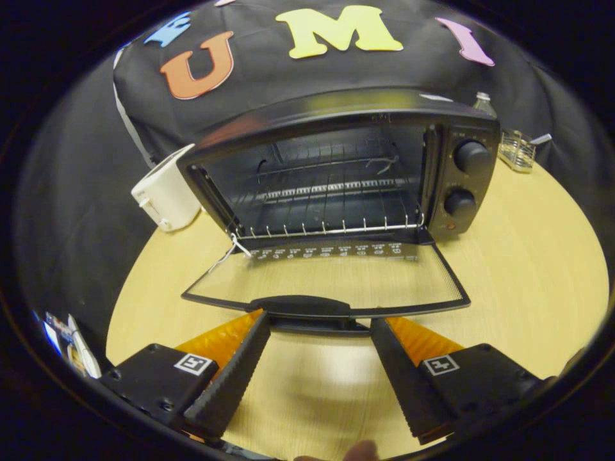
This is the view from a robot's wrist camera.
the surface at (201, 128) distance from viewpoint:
58.4 cm
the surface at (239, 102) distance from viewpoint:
52.0 cm
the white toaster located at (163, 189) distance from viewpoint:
35.1 cm
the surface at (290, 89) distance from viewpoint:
48.9 cm
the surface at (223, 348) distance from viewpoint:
8.8 cm
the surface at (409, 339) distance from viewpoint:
9.0 cm
